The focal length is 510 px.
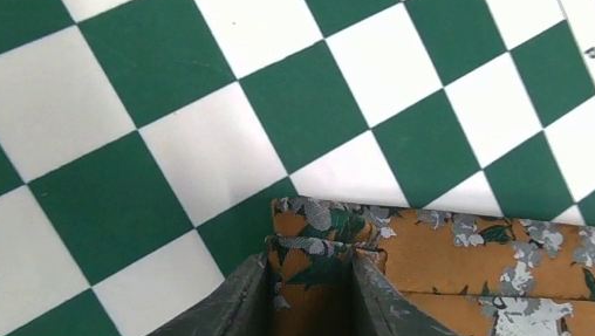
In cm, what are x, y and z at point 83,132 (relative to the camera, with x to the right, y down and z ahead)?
(-6.7, -1.1, 16.1)

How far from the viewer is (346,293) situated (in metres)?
0.13

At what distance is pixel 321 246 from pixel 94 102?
0.09m

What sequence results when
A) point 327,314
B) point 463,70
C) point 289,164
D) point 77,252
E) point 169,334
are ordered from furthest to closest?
point 463,70
point 289,164
point 77,252
point 327,314
point 169,334

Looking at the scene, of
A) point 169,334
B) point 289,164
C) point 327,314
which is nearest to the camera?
point 169,334

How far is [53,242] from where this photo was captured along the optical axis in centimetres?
15.6

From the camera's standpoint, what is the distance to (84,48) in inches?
6.41

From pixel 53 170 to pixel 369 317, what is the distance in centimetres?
11.2

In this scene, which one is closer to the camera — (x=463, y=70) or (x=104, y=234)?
(x=104, y=234)

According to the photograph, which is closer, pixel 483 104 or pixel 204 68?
pixel 204 68

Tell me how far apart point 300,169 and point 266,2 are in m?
0.06

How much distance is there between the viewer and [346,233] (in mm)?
141

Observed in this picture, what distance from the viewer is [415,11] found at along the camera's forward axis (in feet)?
0.66

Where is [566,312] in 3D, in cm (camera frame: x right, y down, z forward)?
(10.7, 5.7, 19.1)

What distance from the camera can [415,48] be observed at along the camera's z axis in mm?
199

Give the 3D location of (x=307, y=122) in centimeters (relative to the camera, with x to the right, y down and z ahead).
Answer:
(0.4, -1.6, 18.3)

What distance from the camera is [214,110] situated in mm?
174

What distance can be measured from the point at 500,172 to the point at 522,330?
2.53 inches

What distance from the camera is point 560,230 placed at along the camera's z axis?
204mm

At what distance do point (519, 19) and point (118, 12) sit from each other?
160 mm

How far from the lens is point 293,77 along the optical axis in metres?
0.18

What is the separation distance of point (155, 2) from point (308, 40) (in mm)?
54
